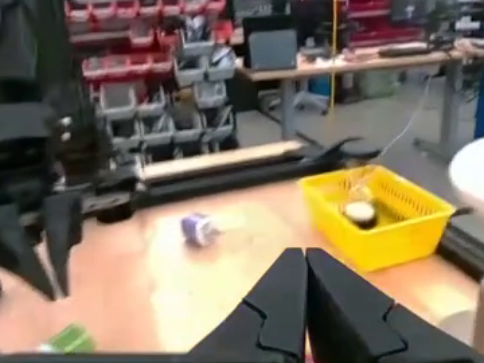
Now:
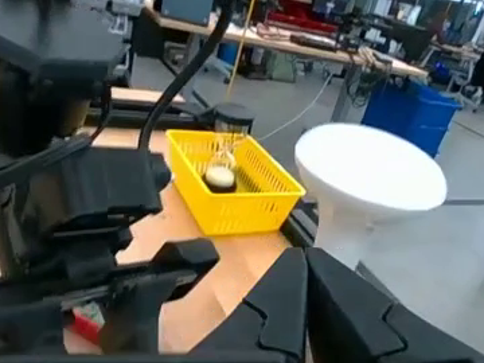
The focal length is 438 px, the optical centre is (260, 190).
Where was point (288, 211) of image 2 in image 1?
[440, 233]
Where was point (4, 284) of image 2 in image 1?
moved
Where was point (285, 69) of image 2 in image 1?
[380, 84]
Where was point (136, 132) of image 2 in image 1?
[265, 187]
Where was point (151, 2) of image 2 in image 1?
[240, 61]
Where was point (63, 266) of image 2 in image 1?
hidden
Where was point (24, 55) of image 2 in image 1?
moved
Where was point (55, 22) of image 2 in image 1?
moved
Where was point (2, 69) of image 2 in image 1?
moved
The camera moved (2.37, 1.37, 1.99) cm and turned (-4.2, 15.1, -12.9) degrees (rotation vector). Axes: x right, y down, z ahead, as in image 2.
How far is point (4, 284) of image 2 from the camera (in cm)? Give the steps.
Match in image 1: it moved, so can't triangulate
Estimated depth ≈ 19.9 cm
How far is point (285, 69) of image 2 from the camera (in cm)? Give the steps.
Match in image 1: (380, 84)
Lens distortion: small
With the camera's turn undone = (380, 84) rotated by (4.2, -15.1, 12.9) degrees = (287, 71)
Disparity in x = 287 - 285 = 2 px, too small to triangulate
Estimated depth ≈ 469.8 cm
